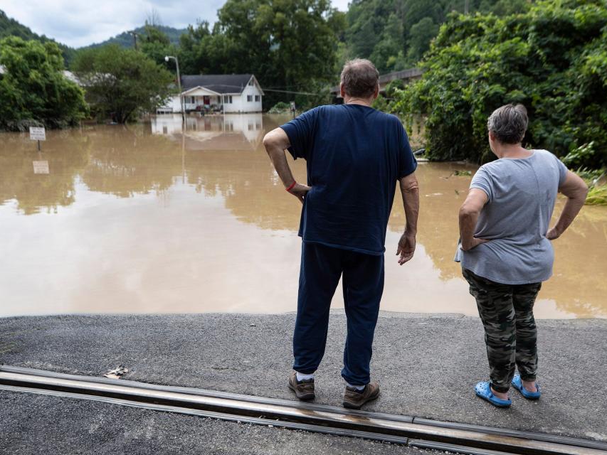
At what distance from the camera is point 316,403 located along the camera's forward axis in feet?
9.90

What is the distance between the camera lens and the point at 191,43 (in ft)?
262

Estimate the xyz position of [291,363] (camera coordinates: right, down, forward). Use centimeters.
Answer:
(-8, 91, 349)

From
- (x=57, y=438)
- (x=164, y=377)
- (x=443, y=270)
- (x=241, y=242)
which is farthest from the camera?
(x=241, y=242)

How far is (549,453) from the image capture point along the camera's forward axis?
2.52 m

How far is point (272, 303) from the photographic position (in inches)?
213

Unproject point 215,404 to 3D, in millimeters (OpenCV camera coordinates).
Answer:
(-494, 1004, 2957)

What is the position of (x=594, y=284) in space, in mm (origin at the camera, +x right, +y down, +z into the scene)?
(3268, 635, 5750)

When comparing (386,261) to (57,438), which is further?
(386,261)

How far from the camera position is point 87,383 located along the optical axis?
10.5ft

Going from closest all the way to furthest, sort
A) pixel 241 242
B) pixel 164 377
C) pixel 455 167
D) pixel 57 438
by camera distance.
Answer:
pixel 57 438
pixel 164 377
pixel 241 242
pixel 455 167

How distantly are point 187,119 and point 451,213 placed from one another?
140 feet

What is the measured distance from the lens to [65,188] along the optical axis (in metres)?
12.7

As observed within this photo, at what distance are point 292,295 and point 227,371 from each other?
2299 mm

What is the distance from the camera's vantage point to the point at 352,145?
276 centimetres

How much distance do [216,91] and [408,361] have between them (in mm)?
65547

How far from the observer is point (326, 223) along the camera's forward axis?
285 cm

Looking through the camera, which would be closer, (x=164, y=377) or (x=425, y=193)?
(x=164, y=377)

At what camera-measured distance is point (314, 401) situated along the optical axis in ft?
9.96

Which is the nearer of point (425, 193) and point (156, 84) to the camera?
point (425, 193)

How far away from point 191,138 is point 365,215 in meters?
25.4

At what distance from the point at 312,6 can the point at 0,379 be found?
66834mm

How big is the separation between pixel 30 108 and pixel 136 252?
96.3ft
